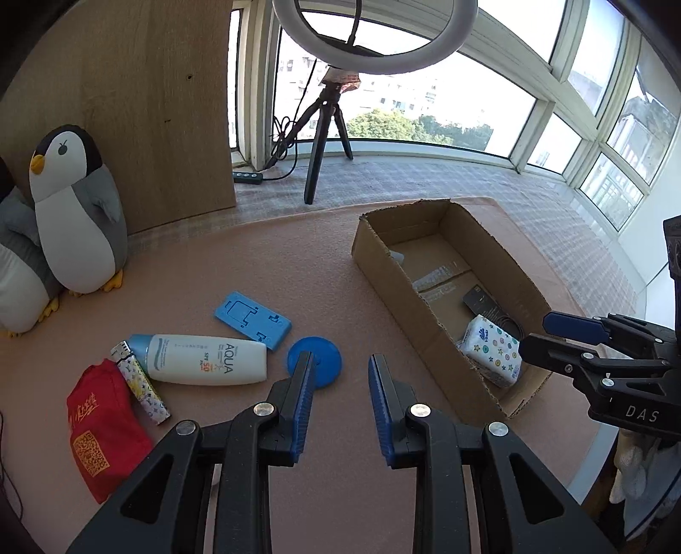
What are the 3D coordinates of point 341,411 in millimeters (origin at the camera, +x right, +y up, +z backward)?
(-1, -108, -217)

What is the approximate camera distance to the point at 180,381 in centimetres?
18.9

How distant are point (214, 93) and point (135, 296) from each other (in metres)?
0.269

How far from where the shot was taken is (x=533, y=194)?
0.650m

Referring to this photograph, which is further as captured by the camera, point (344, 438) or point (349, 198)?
point (349, 198)

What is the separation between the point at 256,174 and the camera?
402mm

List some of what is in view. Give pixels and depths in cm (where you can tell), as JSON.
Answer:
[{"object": "open cardboard box", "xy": [374, 259], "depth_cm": 27.7}, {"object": "patterned lighter", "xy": [141, 390], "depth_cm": 16.9}, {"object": "blue phone stand", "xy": [253, 322], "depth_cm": 24.8}, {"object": "star-patterned tissue pack", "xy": [491, 349], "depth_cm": 23.4}, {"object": "red pouch", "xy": [102, 425]}, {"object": "white AQUA bottle", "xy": [204, 360], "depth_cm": 19.7}]

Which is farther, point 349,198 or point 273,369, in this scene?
point 349,198

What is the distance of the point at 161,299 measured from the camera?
24.8 cm

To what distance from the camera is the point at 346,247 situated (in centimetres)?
33.7

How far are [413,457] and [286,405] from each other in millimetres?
43

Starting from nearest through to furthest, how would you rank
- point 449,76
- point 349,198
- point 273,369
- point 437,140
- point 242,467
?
point 242,467, point 273,369, point 349,198, point 449,76, point 437,140

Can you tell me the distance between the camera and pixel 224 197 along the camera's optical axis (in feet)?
1.117

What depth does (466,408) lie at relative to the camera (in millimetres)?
210

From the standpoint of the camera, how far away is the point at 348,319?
10.82 inches

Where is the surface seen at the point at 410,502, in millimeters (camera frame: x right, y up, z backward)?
(60, -188, -171)

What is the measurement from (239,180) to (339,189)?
0.172 metres

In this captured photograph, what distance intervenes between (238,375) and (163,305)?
0.433 feet
